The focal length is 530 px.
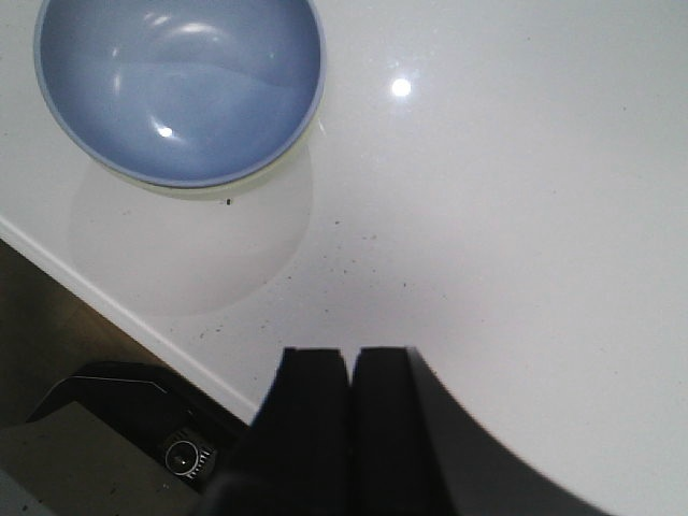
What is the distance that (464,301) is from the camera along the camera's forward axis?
300 millimetres

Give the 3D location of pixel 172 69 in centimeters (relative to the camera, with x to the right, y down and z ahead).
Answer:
(-9.9, -10.4, 31.3)

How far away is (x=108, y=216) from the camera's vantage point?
307 millimetres

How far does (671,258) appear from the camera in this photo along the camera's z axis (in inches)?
12.17

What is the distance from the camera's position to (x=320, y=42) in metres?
0.264

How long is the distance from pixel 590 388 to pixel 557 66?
0.655 ft

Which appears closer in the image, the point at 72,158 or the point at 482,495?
the point at 482,495

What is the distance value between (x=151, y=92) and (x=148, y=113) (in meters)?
0.012

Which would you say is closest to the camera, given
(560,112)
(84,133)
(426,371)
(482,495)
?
(482,495)

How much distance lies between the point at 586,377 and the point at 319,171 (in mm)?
189

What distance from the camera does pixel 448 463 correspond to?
7.5 centimetres

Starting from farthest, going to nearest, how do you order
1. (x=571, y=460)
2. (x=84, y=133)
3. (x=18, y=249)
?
(x=18, y=249) → (x=571, y=460) → (x=84, y=133)

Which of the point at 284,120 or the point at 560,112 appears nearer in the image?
the point at 284,120

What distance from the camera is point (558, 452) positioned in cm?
27.9

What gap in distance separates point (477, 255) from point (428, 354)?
6.4 cm

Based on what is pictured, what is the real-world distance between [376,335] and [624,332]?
13.8cm

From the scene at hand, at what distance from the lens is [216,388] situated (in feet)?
0.932

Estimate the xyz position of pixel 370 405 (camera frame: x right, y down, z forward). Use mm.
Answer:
(5, 29, 95)

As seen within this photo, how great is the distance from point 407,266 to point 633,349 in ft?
0.431

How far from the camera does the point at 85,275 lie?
0.298m

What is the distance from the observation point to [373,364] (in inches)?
4.21

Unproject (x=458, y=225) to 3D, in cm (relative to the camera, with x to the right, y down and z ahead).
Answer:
(6.9, -1.2, 31.2)

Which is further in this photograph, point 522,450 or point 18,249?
point 18,249
